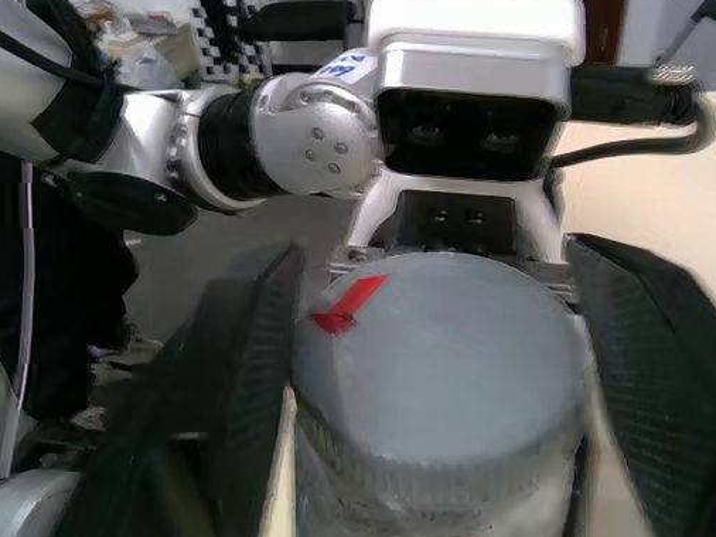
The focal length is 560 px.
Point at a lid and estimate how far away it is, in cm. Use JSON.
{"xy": [440, 377], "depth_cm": 8.1}
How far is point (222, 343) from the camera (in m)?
0.07
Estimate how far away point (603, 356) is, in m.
0.09
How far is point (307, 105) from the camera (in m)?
0.25
